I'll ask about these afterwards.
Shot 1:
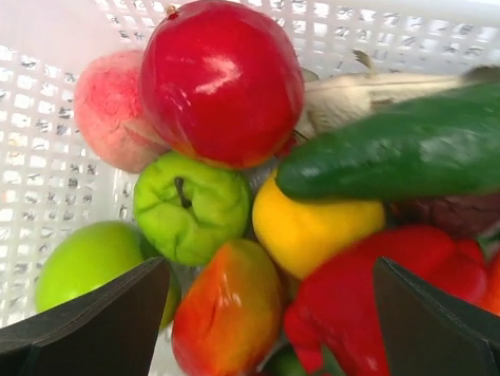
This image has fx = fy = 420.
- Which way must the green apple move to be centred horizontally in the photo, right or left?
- right
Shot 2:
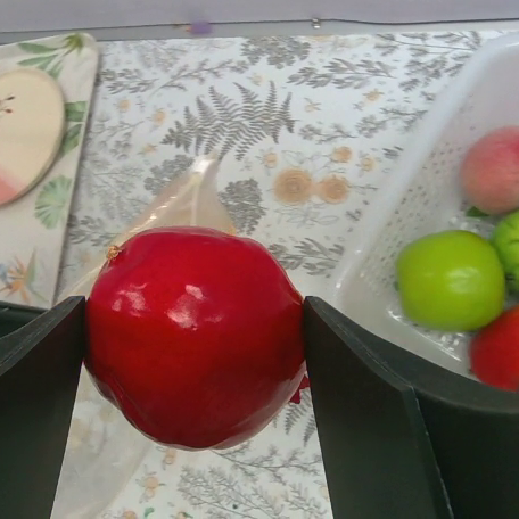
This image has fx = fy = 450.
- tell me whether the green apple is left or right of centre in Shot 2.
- right
